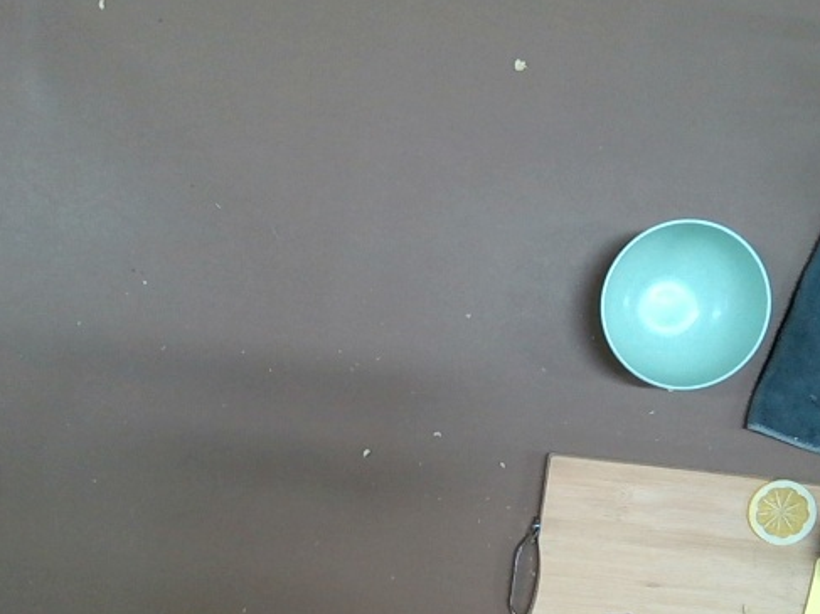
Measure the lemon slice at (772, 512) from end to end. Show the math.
True size ≈ 5.9 cm
Opposite edges: (748, 512), (815, 512)
Apparent size = 815 − 748 = 67 px
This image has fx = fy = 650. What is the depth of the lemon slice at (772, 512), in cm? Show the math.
Distance from the camera = focal length × true size / apparent size = 650 × 5.9 / 67 = 57.2 cm
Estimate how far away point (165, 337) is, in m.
0.583
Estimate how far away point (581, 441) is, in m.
0.582
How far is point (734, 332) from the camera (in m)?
0.533
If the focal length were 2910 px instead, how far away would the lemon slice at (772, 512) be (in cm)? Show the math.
Distance from the camera = focal length × true size / apparent size = 2910 × 5.9 / 67 = 256.3 cm
